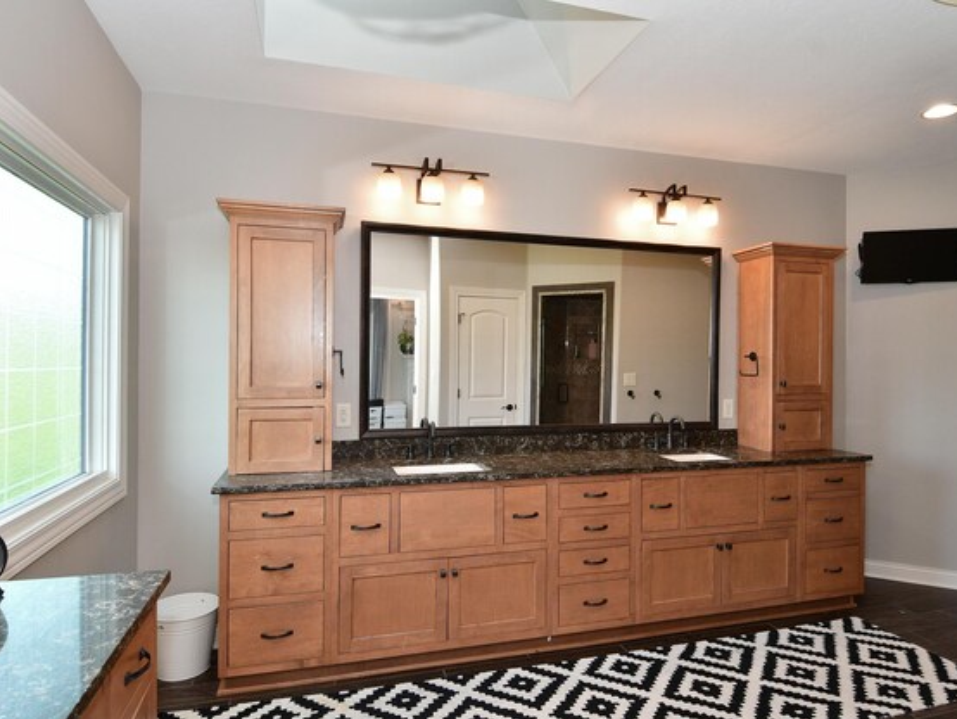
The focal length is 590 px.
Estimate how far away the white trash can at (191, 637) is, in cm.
252.7
